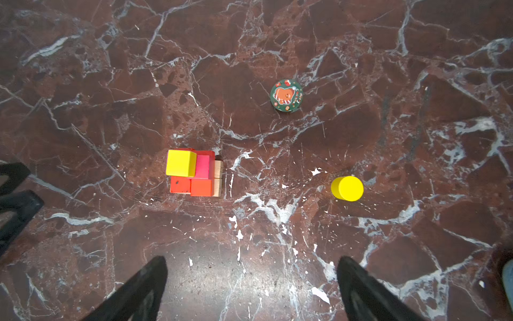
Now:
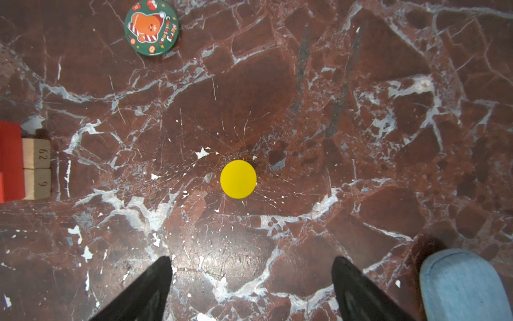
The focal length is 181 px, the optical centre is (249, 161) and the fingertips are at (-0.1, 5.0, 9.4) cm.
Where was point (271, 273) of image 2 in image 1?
[368, 262]
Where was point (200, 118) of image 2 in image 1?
[314, 149]
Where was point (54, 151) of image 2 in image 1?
[224, 168]
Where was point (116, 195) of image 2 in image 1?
[260, 197]
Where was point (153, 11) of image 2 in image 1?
[288, 86]
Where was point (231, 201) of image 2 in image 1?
[336, 205]
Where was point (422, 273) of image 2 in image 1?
[505, 274]
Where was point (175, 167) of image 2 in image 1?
[297, 180]
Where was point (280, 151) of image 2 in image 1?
[371, 171]
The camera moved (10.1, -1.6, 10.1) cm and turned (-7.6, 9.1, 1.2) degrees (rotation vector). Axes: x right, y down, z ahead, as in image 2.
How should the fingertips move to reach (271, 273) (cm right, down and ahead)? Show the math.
In image 1: (368, 262)
Lens distortion: small
Without the rotation = (368, 262) rotated by (7.6, -9.1, -1.2) degrees = (327, 224)
Disparity in x = 327 − 271 = 56 px
Pixels from centre = 327 − 249 = 78 px
Depth = (focal length × move right − pixels from centre × move ahead) / disparity = (181 × 10.1 − 78 × 10.1) / 56 = (1828.1 − 787.8) / 56 = 1040.3 / 56 = 18.6 cm
Right of the camera ≈ 2.3 cm
Down from the camera ≈ 10.7 cm
Offset = (right, down, depth) − fingertips = (2.3, 10.7, 18.6) − (-0.1, 5.0, 9.4) = (2.4, 5.7, 9.2) cm
Between the fingers? no
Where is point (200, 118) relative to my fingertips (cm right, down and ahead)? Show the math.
In image 1: (314, 149)
Lens distortion: small
Without the rotation = (314, 149) rotated by (7.6, -9.1, -1.2) degrees = (283, 124)
Disparity in x = 283 − 200 = 83 px
Pixels from centre = 283 − 249 = 34 px
Depth = (focal length × move right − pixels from centre × move ahead) / disparity = (181 × 10.1 − 34 × 10.1) / 83 = (1828.1 − 343.4) / 83 = 1484.7 / 83 = 17.9 cm
Right of the camera ≈ -4.9 cm
Down from the camera ≈ -4.0 cm
Offset = (right, down, depth) − fingertips = (-4.9, -4.0, 17.9) − (-0.1, 5.0, 9.4) = (-4.8, -9.0, 8.5) cm
Between the fingers? no
